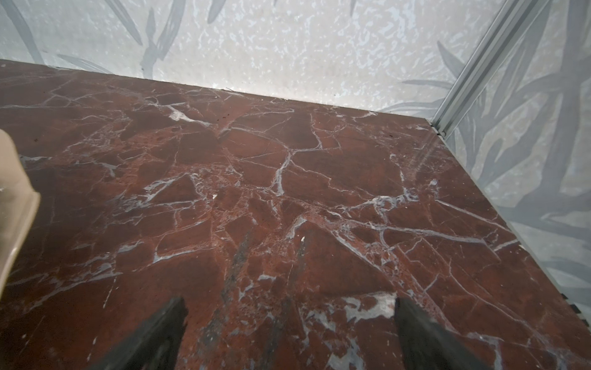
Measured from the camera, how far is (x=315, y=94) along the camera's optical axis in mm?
435

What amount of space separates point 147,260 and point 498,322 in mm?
294

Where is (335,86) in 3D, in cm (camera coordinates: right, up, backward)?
(7.9, 18.4, -42.6)

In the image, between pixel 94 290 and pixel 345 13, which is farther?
pixel 345 13

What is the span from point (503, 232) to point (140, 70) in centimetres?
61.8

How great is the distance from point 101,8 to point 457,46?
0.610 meters

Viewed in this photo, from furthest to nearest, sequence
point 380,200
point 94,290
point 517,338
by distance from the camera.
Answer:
point 380,200 → point 517,338 → point 94,290

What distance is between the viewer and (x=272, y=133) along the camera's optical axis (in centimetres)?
31.5

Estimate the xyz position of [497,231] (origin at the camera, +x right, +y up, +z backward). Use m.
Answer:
(0.230, -0.049, -0.252)

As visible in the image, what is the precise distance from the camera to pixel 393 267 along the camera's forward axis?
0.201 m

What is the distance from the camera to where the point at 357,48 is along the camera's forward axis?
1.258ft

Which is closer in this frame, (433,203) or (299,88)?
(433,203)

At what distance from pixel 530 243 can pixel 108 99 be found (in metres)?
0.640

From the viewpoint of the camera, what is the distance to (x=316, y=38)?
373 millimetres

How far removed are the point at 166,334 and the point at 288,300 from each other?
10.4 centimetres

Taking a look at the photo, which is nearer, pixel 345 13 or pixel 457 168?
pixel 457 168

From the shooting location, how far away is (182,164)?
24.6 cm

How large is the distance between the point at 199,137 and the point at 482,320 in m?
0.347

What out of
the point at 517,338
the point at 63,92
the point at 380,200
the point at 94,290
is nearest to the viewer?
the point at 94,290

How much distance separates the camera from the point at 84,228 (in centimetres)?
17.7

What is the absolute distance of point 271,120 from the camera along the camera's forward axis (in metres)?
0.340

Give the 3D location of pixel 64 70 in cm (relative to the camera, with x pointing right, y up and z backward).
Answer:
(-40.6, 18.9, -35.3)

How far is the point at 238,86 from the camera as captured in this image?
422mm
